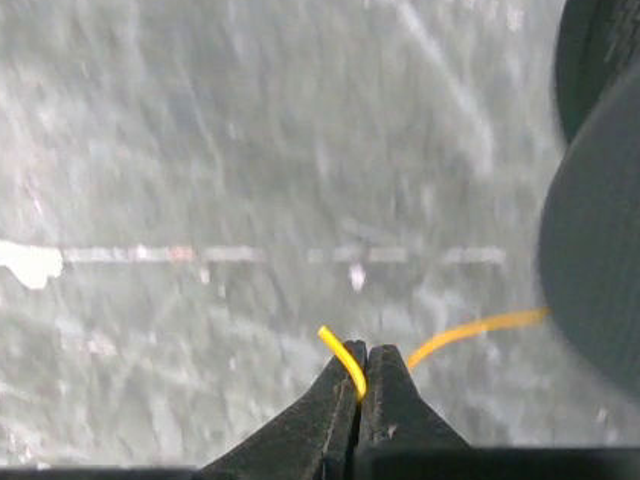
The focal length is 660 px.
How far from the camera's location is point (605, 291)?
0.506 feet

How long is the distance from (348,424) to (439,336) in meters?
0.182

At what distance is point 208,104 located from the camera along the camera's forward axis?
0.896 feet

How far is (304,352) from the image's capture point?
26.8 centimetres

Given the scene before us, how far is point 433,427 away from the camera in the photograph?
0.299 ft

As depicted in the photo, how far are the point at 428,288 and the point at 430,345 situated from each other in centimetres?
2.3

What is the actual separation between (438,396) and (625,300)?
128 millimetres

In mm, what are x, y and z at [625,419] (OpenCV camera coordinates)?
(133, 78, 271)

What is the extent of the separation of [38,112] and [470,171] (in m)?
0.172

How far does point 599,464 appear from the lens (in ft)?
0.104

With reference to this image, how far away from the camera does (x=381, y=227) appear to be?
27.2 centimetres

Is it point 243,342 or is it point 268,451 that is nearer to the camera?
point 268,451

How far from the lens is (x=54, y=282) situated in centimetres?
26.6

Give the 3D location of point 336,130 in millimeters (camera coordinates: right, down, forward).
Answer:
(7, -44, 274)

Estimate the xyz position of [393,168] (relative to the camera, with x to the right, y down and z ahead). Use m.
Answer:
(0.031, -0.029, 0.274)

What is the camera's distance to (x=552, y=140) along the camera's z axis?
277mm

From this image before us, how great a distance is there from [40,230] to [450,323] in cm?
16.5

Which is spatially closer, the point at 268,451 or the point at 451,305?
the point at 268,451

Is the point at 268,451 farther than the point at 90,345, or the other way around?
the point at 90,345

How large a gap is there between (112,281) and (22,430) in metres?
0.066

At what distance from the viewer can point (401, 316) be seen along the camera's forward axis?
0.886 ft
